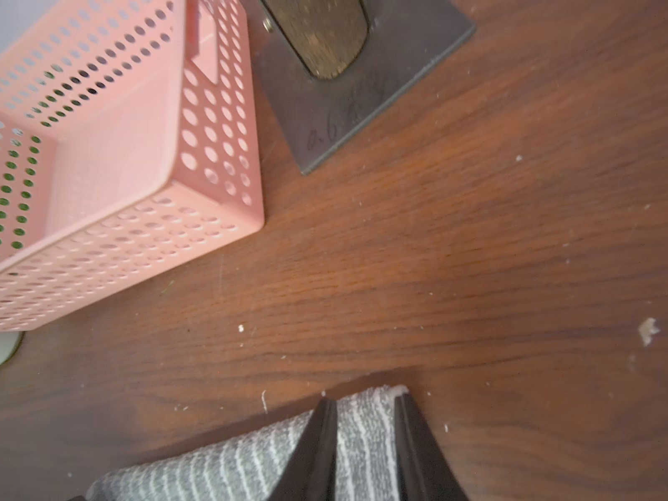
How far away from the viewer does the point at column 377, row 379 sit?
15.4 cm
From where the camera stands, is the point at column 174, row 315 or the point at column 241, row 428 closer?
The point at column 241, row 428
Where along the depth axis is the point at column 299, row 464, counting from the camera?
6.6 cm
Along the viewing direction, how far away is the point at column 72, row 159?
38.1 cm
How far away from the viewer does the point at column 466, row 251 sit?
14.5 cm
depth of the point at column 424, row 245
15.7 cm
